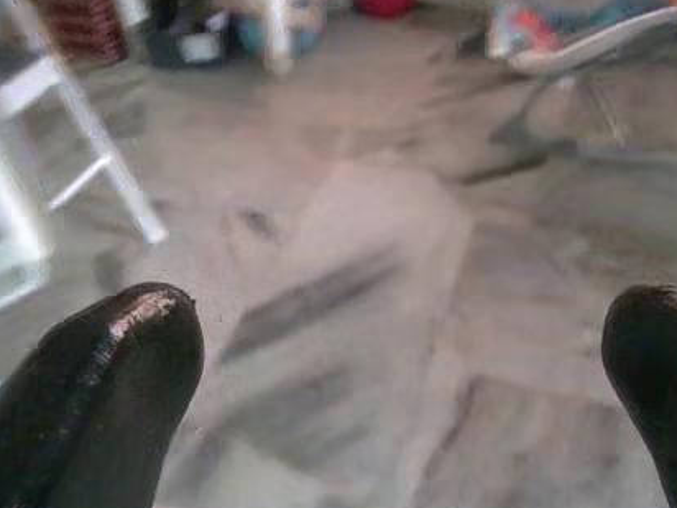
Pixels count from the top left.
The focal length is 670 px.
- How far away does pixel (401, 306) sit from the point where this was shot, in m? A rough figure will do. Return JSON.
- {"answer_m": 1.11}
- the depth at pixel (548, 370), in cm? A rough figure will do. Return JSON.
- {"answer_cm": 99}
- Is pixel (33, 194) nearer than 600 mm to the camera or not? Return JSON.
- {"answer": false}
